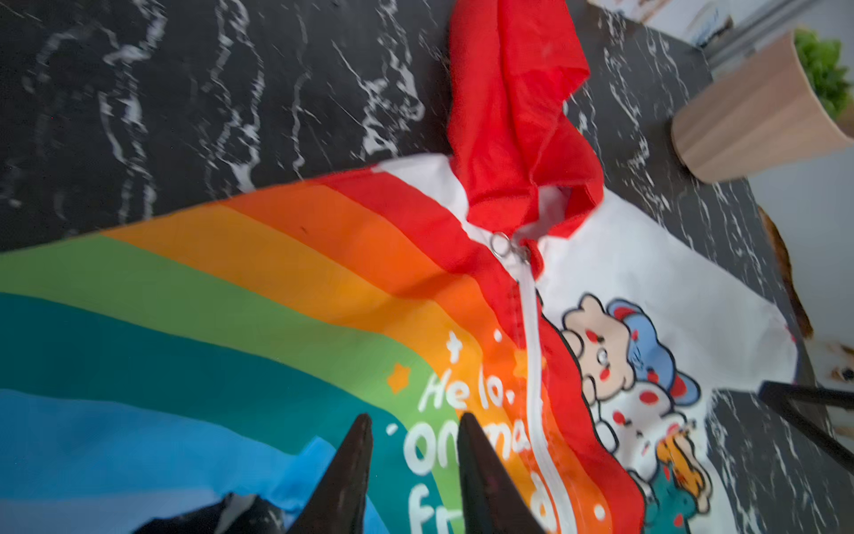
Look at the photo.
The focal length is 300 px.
My fingers reach the red hood seen at x=517, y=56 once I move 87 mm right, 120 mm up and 250 mm forward.
The zipper seen at x=514, y=254 is positioned to the gripper's right.
Counting only the direction the gripper points, the zipper seen at x=514, y=254 is ahead of the jaw tips by 161 mm.
